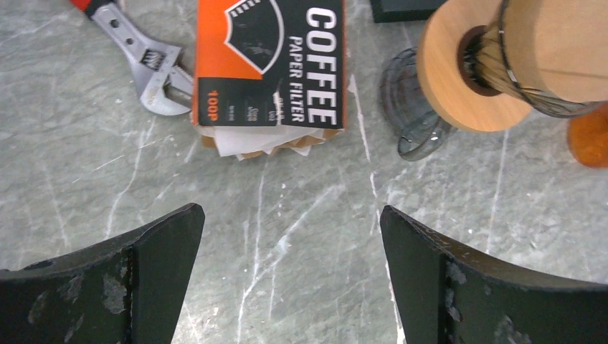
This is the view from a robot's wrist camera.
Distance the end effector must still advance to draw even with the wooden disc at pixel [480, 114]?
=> The wooden disc at pixel [480, 114]: 4.8 in.
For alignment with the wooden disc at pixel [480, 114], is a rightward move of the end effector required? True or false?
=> true
